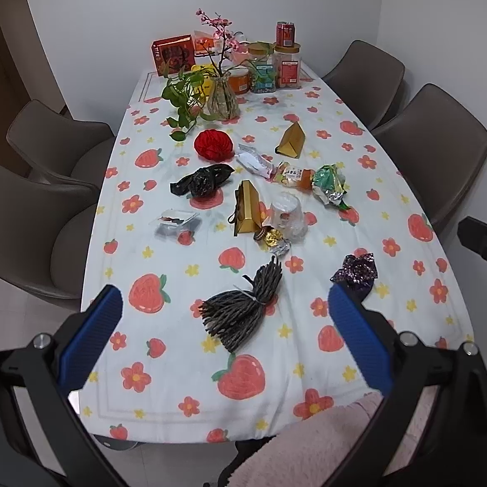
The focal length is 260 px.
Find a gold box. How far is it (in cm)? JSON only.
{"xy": [247, 210], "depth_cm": 47.4}
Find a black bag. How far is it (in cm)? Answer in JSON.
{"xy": [202, 181], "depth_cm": 53.4}
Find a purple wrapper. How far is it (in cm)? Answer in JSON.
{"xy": [357, 272], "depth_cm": 39.7}
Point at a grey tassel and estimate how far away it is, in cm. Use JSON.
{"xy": [244, 304], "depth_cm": 37.7}
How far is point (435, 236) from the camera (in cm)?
44.4
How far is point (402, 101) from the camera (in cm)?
97.3
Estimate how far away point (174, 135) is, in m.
0.699
